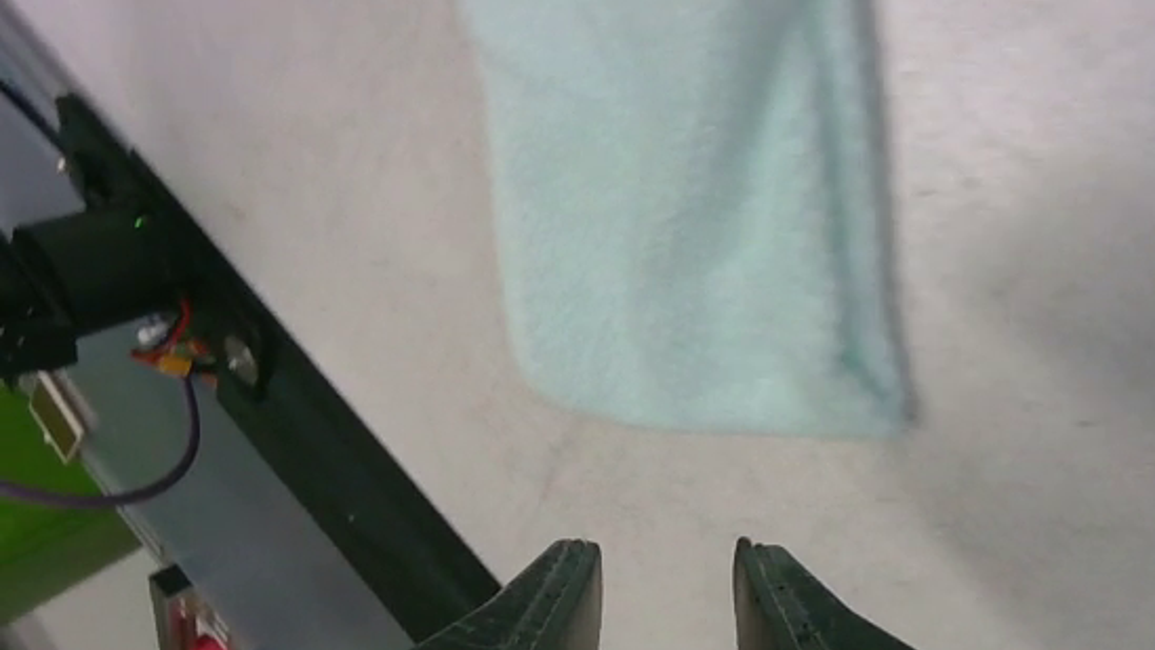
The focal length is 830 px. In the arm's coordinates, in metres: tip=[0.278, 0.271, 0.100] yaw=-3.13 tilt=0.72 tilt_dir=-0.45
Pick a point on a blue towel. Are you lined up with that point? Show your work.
Blue towel: pixel (684, 108)
Going straight down, the gripper lands at: (886, 360)
Error right in the image ≈ -0.065 m
Error up in the image ≈ 0.054 m
Image right, in the arm's axes = (cos(yaw), sin(yaw)) = (cos(-3.13), sin(-3.13)) = (-1.000, -0.012)
Image up, in the arm's axes = (-sin(yaw), cos(yaw)) = (0.012, -1.000)
Move = error right × image right + error up × image up = -0.065 × (-1.000, -0.012) + 0.054 × (0.012, -1.000) = (0.066, -0.053) m
New position = tip + move = (0.278, 0.271) + (0.066, -0.053) = (0.344, 0.218) m
Length of the move = √(0.066² + (-0.053)²) = 0.085 m
Lined up (within 0.02 m)? 0.085 ≥ 0.02, so no
